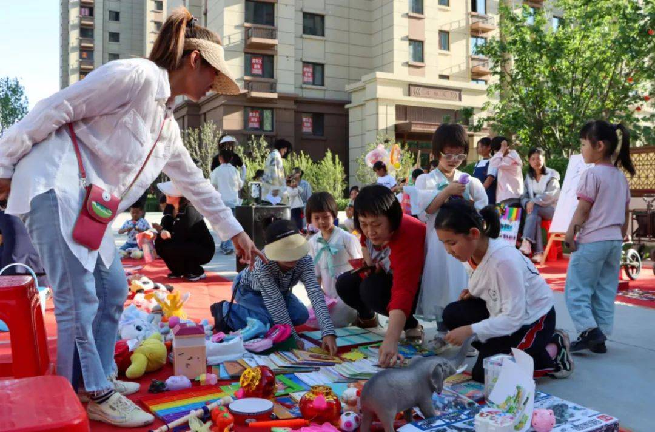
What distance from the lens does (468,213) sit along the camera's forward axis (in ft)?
7.52

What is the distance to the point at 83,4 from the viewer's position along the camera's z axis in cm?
3466

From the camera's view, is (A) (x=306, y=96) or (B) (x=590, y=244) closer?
(B) (x=590, y=244)

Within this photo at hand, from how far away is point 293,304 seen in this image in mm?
3408

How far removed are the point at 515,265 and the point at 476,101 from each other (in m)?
17.9

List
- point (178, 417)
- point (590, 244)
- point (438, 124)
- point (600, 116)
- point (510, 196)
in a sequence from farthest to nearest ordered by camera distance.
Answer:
point (438, 124), point (600, 116), point (510, 196), point (590, 244), point (178, 417)

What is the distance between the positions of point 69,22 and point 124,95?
39.3 meters

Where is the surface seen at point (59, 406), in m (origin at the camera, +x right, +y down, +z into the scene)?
(-0.53, 0.38, 1.09)

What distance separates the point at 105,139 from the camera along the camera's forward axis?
6.06 ft

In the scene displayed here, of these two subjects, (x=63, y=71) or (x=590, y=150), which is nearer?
(x=590, y=150)

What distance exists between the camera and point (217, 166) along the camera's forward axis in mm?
7320

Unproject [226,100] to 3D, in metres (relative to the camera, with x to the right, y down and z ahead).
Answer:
(-3.30, -3.77, 17.77)

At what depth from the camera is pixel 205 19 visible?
20188 millimetres

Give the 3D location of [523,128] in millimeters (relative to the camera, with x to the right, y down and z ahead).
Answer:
(3893, -1739, 10797)

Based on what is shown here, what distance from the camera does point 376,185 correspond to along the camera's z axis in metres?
2.62

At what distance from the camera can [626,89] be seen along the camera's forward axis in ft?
32.9

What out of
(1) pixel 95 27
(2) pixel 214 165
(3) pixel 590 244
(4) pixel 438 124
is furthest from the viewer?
(1) pixel 95 27

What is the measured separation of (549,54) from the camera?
33.8ft

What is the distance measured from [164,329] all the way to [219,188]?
402cm

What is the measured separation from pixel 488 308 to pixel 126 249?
5.45m

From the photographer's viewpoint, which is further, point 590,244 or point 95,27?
point 95,27

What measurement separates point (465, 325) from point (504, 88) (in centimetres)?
1080

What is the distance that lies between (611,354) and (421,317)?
3.25 feet
